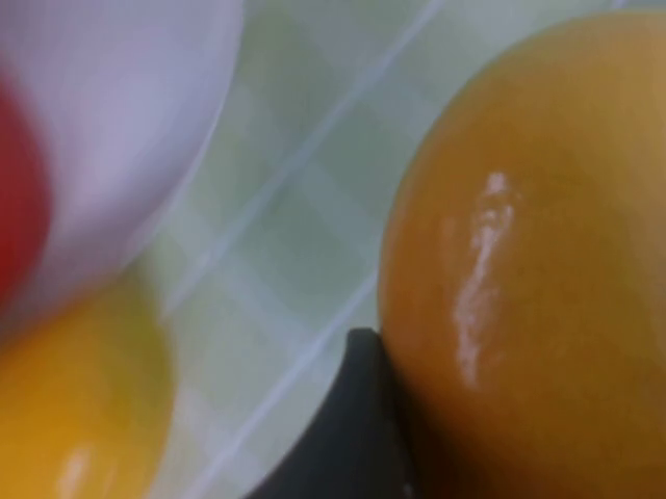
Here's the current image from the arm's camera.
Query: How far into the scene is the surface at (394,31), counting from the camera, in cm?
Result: Roughly 22.3 cm
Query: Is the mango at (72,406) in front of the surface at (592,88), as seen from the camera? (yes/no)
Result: No
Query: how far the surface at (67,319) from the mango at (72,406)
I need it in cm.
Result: Roughly 2.4 cm
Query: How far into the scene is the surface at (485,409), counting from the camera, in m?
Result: Roughly 0.086 m
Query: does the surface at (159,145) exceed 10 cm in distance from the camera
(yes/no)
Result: Yes
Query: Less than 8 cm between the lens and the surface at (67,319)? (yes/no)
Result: No
